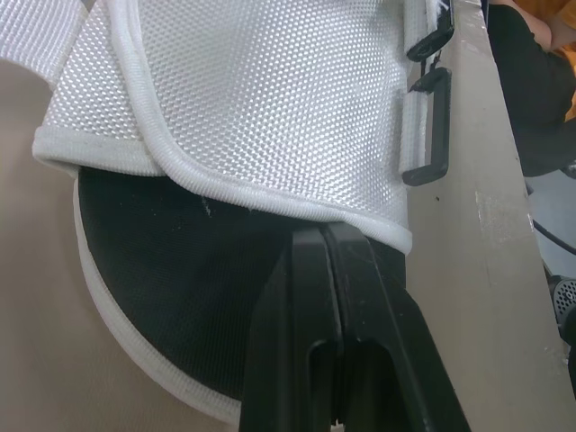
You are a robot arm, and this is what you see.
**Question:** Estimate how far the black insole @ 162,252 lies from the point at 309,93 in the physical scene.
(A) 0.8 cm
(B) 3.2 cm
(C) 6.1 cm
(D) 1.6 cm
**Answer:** (C) 6.1 cm

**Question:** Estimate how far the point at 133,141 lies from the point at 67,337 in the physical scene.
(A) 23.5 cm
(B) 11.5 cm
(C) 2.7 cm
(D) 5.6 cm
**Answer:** (D) 5.6 cm

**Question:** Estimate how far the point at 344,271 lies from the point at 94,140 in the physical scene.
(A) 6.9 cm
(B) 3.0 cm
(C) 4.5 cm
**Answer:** (A) 6.9 cm

